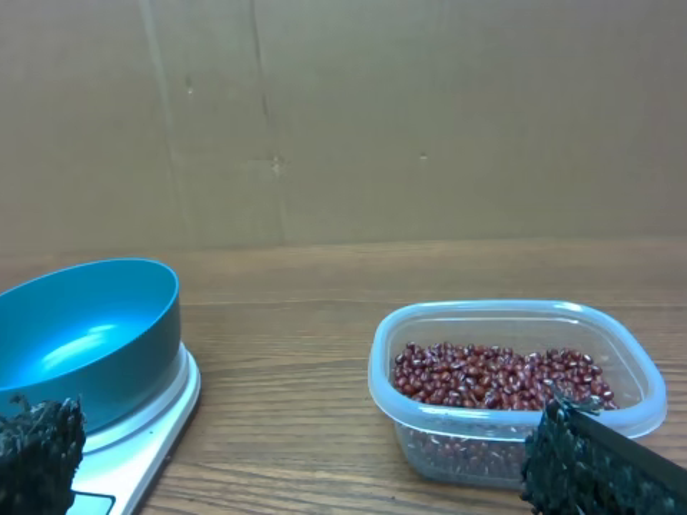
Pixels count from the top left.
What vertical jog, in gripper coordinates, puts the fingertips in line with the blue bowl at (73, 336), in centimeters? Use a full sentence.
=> The up/down offset of the blue bowl at (73, 336) from the tool axis, in gripper coordinates, is 16.0cm down.
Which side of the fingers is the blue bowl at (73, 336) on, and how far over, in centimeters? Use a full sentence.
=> Centering the tool tip on the blue bowl at (73, 336) calls for a sideways translation of 21.0cm left.
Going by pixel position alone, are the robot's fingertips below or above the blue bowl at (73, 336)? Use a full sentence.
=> In the camera image, the robot's fingertips are below the blue bowl at (73, 336).
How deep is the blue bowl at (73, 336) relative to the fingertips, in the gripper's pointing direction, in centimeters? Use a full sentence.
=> Along the tool axis, the blue bowl at (73, 336) sits beyond the tool tip by 26.2cm.
